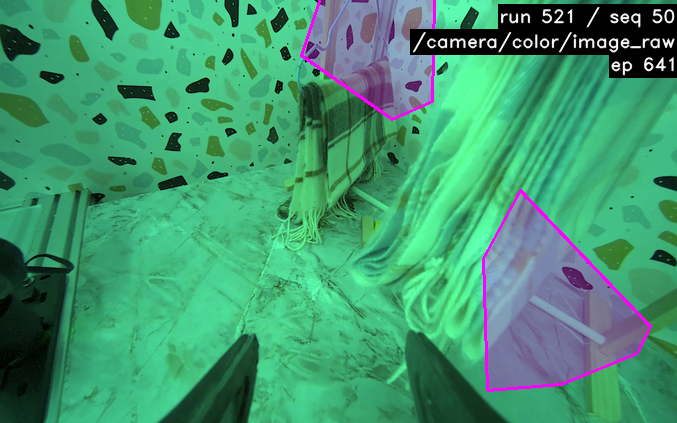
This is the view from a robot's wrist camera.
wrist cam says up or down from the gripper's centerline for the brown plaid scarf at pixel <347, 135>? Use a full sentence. Judging by the wrist camera, the tool tip reaches alignment with the brown plaid scarf at pixel <347, 135> by moving up.
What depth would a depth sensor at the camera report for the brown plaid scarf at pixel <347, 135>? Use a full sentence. The image puts the brown plaid scarf at pixel <347, 135> at a depth of 15.8 inches.
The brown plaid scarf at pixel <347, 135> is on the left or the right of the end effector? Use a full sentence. To reach the brown plaid scarf at pixel <347, 135>, the hand has to go right.
